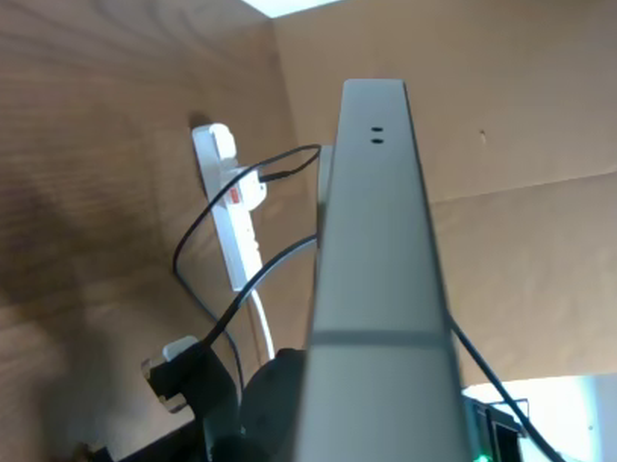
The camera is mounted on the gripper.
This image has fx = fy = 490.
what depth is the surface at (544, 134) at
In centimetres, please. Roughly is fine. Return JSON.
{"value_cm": 86}
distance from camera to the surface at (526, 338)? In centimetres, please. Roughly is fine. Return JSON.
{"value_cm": 95}
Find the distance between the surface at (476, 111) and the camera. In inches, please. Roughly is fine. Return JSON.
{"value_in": 35}
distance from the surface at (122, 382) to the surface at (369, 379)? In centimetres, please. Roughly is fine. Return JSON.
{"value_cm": 41}
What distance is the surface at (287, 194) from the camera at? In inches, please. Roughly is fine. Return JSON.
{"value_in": 35}
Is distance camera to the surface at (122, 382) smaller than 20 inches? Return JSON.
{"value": true}
